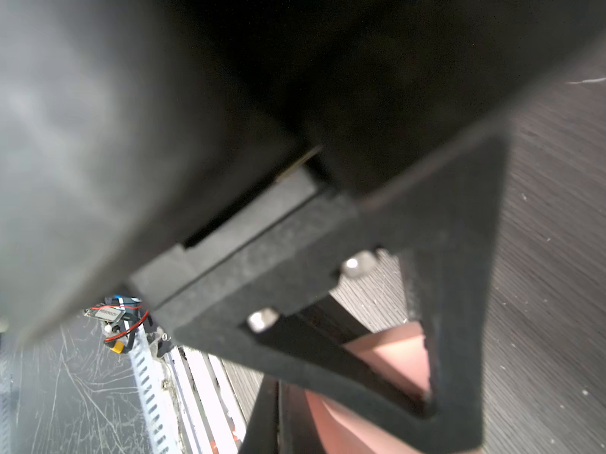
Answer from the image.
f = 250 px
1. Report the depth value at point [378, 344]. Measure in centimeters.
6.8 centimeters.
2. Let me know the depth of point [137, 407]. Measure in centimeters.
29.8 centimeters.
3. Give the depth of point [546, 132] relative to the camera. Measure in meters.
0.194 meters.
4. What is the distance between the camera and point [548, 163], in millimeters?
190 millimeters.
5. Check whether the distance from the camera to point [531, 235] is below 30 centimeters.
Yes.
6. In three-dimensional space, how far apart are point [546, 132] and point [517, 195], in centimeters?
4.6 centimeters.
